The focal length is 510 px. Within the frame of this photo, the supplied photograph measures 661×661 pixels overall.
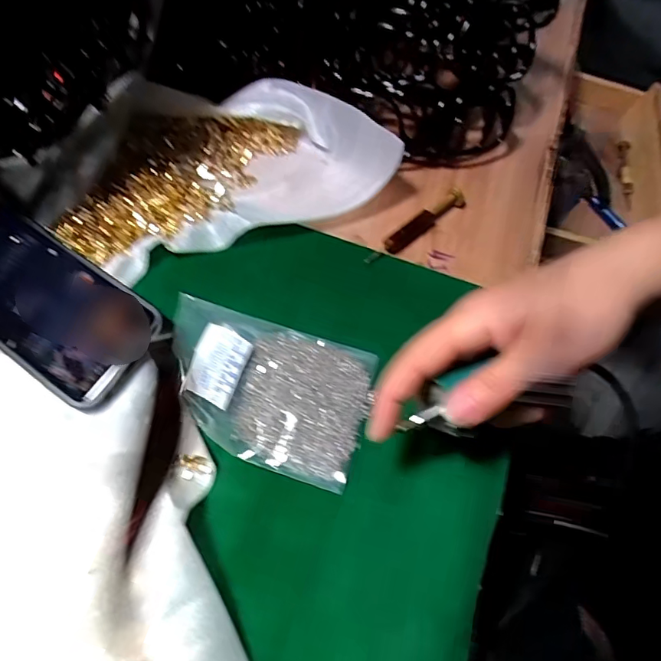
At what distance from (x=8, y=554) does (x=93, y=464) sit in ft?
0.202

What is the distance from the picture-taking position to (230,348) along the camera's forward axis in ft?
1.030

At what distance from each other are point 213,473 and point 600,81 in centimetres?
64.2

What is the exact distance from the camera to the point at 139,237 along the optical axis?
36.4 cm

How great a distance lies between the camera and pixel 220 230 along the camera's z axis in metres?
0.376

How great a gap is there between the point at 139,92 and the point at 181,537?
348mm

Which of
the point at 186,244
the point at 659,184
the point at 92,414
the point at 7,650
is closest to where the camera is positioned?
the point at 7,650

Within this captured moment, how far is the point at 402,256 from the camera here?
1.263ft

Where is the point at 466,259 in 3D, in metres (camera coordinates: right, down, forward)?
(0.101, -0.053, 0.389)

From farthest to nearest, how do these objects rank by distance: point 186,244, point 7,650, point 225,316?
point 186,244 → point 225,316 → point 7,650

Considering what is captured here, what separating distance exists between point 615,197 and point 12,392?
0.632 metres

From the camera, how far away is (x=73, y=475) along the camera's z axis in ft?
0.936

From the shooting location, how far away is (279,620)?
0.263 metres

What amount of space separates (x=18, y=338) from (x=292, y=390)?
179 millimetres

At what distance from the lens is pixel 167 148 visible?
413mm

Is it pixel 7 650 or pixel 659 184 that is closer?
pixel 7 650

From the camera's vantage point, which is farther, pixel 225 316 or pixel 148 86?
pixel 148 86

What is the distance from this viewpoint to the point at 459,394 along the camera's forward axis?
25.1cm

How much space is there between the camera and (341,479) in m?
0.297

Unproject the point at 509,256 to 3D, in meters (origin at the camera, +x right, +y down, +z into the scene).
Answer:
(0.133, -0.055, 0.393)

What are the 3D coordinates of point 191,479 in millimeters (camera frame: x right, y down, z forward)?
(-81, 87, 287)

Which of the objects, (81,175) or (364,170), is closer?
(81,175)

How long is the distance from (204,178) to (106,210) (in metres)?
0.083
